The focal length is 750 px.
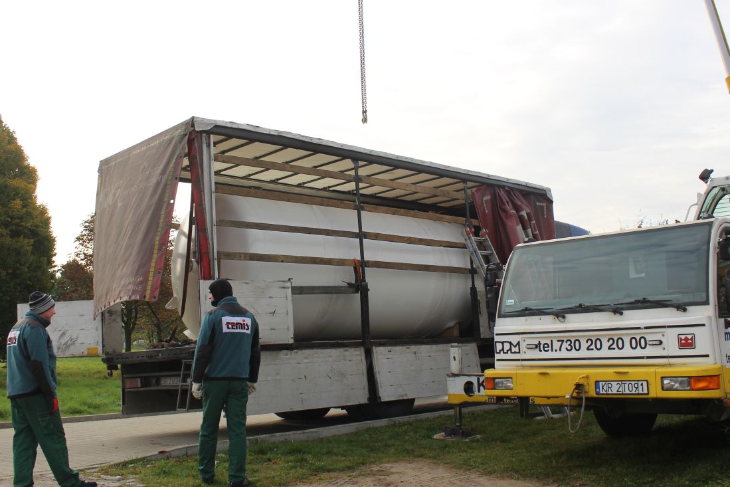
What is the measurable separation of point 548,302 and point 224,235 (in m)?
4.27

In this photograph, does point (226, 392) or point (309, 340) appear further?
point (309, 340)

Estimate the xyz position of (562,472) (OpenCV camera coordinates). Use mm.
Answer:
(1789, 2071, 6724)

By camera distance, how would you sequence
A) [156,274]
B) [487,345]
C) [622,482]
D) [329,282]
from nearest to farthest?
[622,482] < [156,274] < [329,282] < [487,345]

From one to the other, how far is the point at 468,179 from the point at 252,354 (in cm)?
614

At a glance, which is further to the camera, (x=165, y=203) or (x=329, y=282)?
(x=329, y=282)

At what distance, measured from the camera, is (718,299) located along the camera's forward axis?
610 centimetres

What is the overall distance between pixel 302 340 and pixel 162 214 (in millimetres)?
2830

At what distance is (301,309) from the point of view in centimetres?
997

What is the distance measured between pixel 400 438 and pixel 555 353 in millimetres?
3023

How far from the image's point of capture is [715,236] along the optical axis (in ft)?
20.9

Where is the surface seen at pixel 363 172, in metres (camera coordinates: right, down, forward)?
(-0.02, -1.11, 11.74)

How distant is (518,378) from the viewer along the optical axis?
6739 mm

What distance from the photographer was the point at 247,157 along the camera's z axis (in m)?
10.5

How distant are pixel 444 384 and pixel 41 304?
6190 millimetres

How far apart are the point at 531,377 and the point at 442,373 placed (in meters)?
4.56

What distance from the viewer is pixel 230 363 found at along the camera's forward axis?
6.84 meters

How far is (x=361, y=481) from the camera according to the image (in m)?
6.87

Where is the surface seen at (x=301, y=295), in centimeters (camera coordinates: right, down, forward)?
(-83, 69, 990)

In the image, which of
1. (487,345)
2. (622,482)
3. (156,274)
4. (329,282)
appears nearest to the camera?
(622,482)

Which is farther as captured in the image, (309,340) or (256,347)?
(309,340)

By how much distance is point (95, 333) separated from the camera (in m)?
9.55

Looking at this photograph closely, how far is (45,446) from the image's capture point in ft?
20.8
